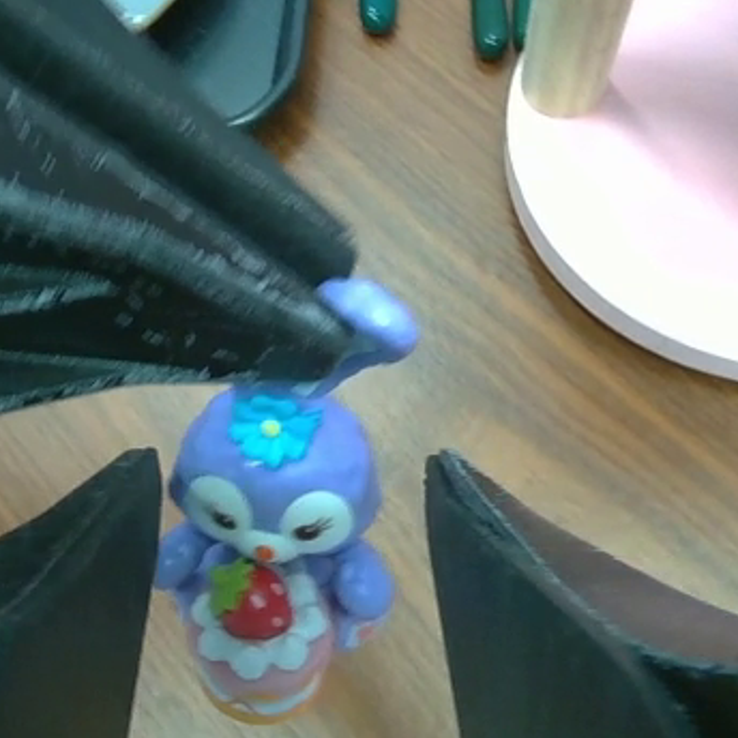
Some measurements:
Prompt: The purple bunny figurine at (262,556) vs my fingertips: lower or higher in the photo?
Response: lower

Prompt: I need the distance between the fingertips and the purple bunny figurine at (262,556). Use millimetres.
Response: 17

